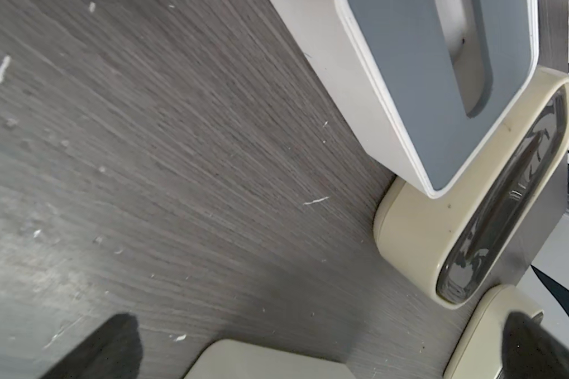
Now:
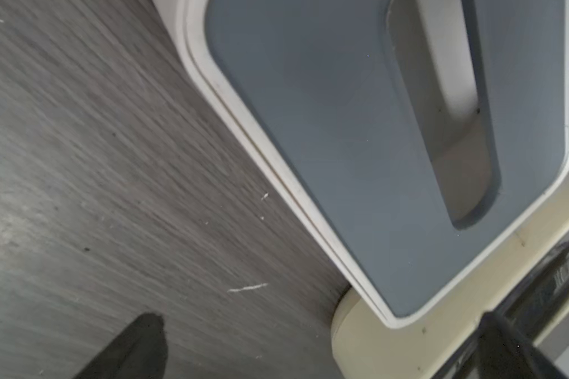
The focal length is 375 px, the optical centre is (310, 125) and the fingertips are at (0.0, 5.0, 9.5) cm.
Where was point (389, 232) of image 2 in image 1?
[431, 118]
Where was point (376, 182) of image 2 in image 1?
[424, 81]
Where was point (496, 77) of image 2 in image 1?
[486, 5]
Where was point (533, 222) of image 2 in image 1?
[514, 112]
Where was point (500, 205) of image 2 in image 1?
[494, 98]
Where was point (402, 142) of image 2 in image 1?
[437, 55]
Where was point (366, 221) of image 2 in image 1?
[418, 109]
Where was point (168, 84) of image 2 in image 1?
[266, 42]
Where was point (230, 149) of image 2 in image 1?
[303, 87]
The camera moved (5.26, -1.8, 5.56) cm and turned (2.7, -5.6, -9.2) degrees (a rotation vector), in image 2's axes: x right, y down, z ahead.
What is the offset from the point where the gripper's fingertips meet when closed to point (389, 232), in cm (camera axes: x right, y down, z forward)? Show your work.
Match in image 1: (431, 118)
Lens distortion: small
Corrected for the turn = (431, 118) rotated by (-2.7, 5.6, 9.2) degrees = (471, 159)
Disparity in x = 471 - 389 = 82 px
Pixels from centre = 471 - 310 = 161 px
Depth = (focal length * move right - pixels from centre * move ahead) / disparity = (375 * 5.26 - 161 * 5.56) / 82 = (1972.5 - 895.16) / 82 = 1077.34 / 82 = 13.1 cm
Right of the camera ≈ 2.8 cm
Down from the camera ≈ 3.5 cm
From the fingertips = (right, down, depth) - fingertips = (2.8, 3.5, 13.1) - (0.0, 5.0, 9.5) = (2.8, -1.5, 3.6) cm
Between the fingers? no
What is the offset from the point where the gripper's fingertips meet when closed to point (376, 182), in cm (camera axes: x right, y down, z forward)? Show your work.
Match in image 1: (424, 81)
Lens distortion: small
Corrected for the turn = (424, 81) rotated by (-2.7, 5.6, 9.2) degrees = (469, 120)
Disparity in x = 469 - 376 = 93 px
Pixels from centre = 469 - 310 = 159 px
Depth = (focal length * move right - pixels from centre * move ahead) / disparity = (375 * 5.26 - 159 * 5.56) / 93 = (1972.5 - 884.04) / 93 = 1088.46 / 93 = 11.7 cm
Right of the camera = (x - centre x) * depth / focal length = (376 - 310) * 11.7 / 375 = 2.1 cm
Down from the camera = (y - centre y) * depth / focal length = (182 - 125) * 11.7 / 375 = 1.8 cm
From the fingertips = (right, down, depth) - fingertips = (2.1, 1.8, 11.7) - (0.0, 5.0, 9.5) = (2.1, -3.2, 2.2) cm
Between the fingers? no
